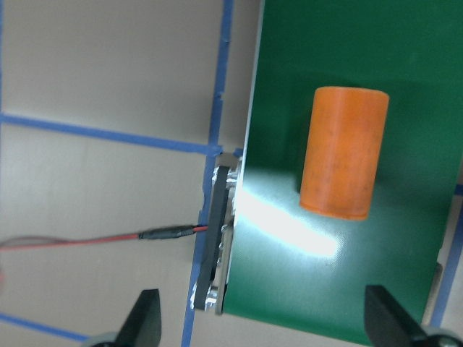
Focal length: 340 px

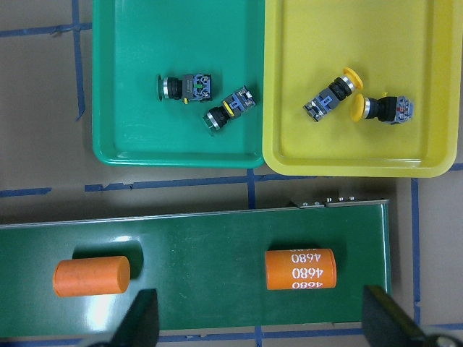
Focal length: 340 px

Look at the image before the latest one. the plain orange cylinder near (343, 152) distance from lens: 8.6 in
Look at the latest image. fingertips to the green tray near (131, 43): 17.4 in
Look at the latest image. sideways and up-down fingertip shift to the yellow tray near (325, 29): 4.7 in to the right; 8.9 in up
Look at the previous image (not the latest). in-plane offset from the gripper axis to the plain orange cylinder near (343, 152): 2.3 in to the right; 2.6 in up
